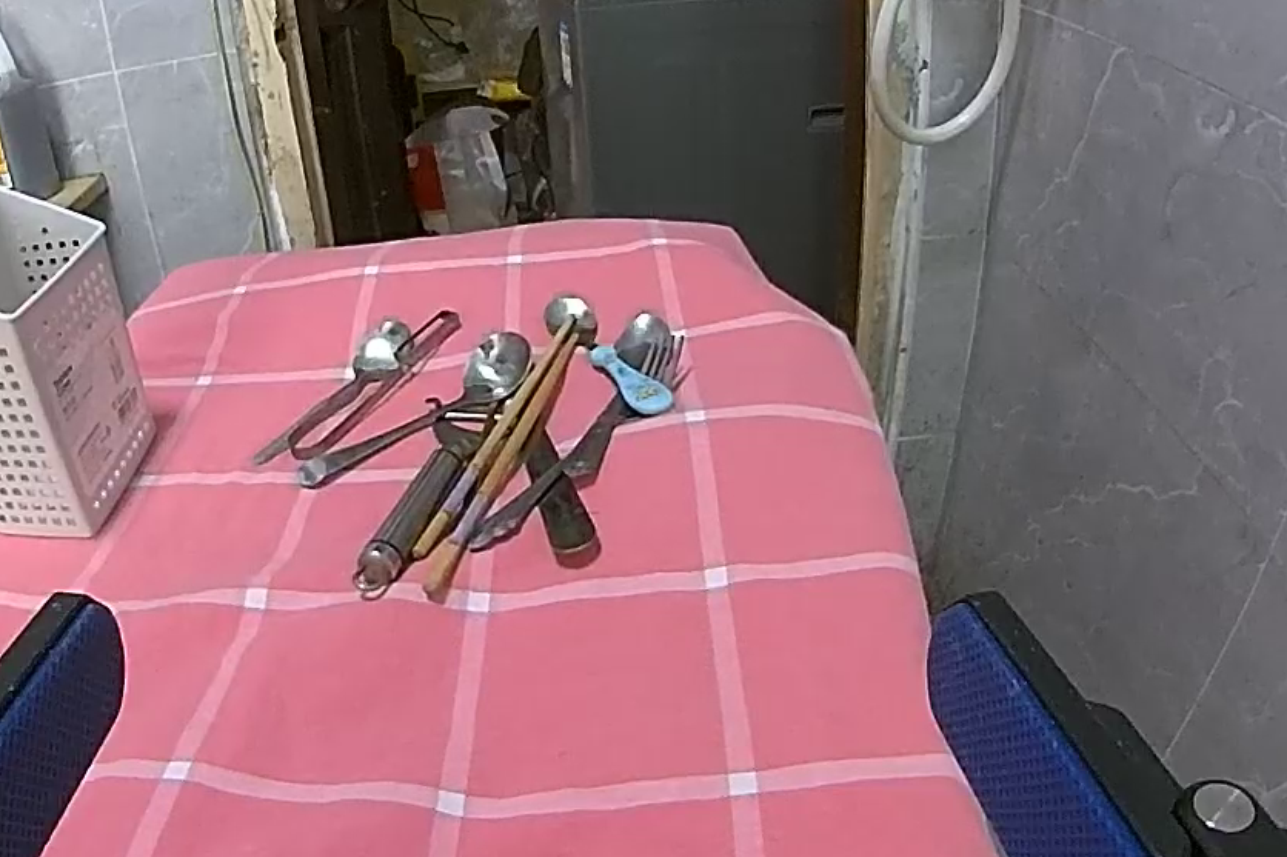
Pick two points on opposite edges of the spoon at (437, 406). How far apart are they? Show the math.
Physical size ≈ 13.7 cm
Edges: (335, 477), (529, 344)
Apparent size = √((529 - 335)² + (477 - 344)²) = 235 px
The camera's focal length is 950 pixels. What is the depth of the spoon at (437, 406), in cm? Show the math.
Distance = focal length · physical size / apparent size = 950 · 13.7 / 235 = 55.4 cm
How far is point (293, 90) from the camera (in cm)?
103.4
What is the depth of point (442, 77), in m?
2.238
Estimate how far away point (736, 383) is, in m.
0.505
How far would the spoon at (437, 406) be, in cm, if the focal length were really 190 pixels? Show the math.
Distance = focal length · physical size / apparent size = 190 · 13.7 / 235 = 11.1 cm
